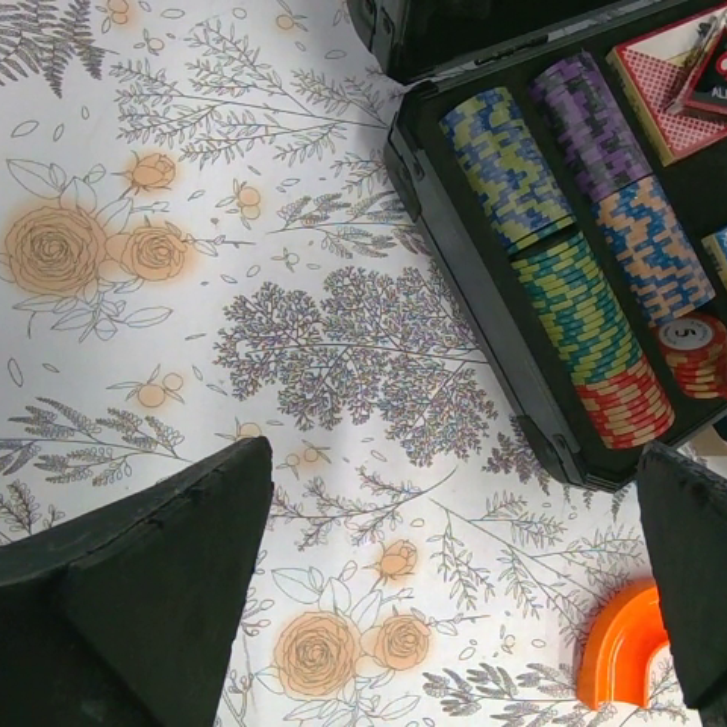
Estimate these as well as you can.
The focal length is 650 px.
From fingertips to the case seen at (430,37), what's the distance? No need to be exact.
About 20 centimetres
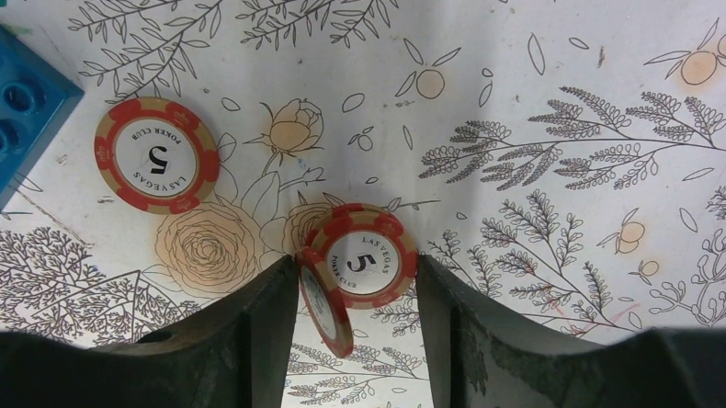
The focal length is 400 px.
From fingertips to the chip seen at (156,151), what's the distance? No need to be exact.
About 8 centimetres
